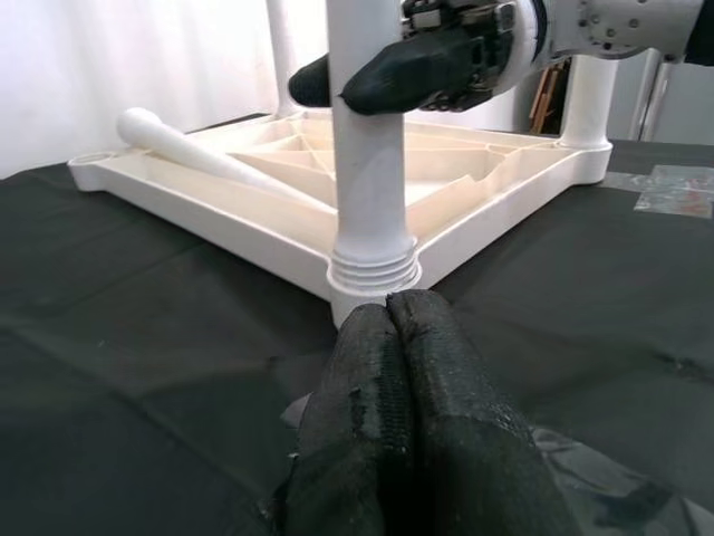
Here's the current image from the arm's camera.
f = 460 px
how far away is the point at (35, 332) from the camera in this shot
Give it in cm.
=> 28.4 cm
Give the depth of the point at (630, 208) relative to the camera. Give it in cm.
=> 41.8 cm
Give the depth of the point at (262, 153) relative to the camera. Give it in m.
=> 0.508 m
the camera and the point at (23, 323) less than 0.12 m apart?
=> no
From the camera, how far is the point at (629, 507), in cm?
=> 16.3 cm
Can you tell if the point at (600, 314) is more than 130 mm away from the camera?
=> yes
